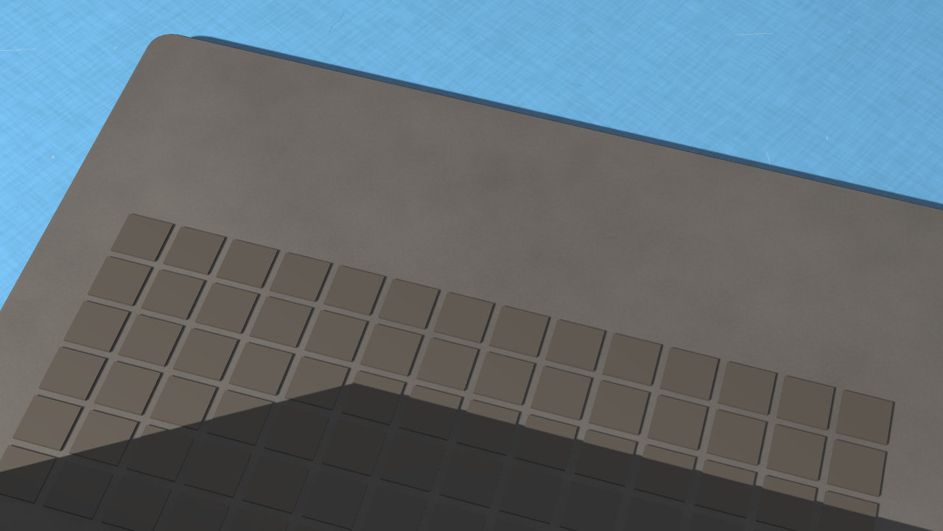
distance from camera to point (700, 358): 525 mm
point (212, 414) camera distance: 509 mm
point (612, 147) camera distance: 578 mm
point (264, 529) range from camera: 485 mm
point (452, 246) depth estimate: 550 mm
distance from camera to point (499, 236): 553 mm
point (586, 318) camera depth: 534 mm
